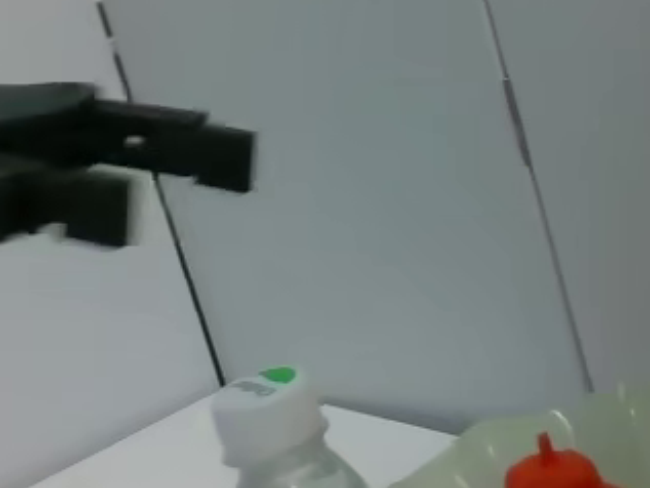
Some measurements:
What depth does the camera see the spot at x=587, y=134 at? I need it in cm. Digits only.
59.9
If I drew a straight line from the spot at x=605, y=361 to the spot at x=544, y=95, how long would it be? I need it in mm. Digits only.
145
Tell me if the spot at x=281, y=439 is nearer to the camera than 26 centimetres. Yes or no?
No.
